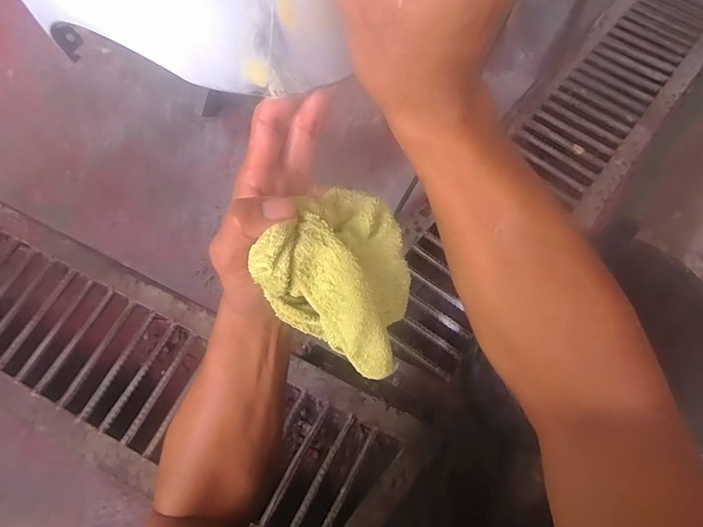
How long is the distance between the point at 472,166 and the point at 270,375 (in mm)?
211

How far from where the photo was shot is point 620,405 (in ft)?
0.777

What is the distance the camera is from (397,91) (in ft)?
0.687

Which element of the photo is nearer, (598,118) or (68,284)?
(68,284)

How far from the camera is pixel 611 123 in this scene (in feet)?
3.653

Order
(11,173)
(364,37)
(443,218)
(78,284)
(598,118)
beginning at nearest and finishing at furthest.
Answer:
1. (364,37)
2. (443,218)
3. (78,284)
4. (11,173)
5. (598,118)

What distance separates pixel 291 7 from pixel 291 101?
5.6cm

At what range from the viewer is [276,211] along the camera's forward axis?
0.747 feet

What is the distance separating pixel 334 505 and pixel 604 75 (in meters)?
1.254

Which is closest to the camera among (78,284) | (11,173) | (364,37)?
(364,37)

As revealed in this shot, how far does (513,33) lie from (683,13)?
584 millimetres

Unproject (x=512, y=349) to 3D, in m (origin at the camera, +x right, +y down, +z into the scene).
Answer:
(0.101, 0.054, 0.271)

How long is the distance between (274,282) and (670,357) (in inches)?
25.60

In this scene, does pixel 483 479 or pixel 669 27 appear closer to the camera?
pixel 483 479

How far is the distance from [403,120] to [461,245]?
0.079 m

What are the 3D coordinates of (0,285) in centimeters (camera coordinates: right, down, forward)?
(-75.1, 4.6, 90.1)

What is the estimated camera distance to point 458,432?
0.783 meters

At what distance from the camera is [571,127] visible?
1106mm

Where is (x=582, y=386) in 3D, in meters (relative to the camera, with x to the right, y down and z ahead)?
(0.131, 0.070, 0.247)

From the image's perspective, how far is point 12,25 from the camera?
1127 millimetres

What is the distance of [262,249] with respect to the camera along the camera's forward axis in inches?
8.79

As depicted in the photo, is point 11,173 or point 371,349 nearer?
point 371,349

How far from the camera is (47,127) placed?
1042 mm
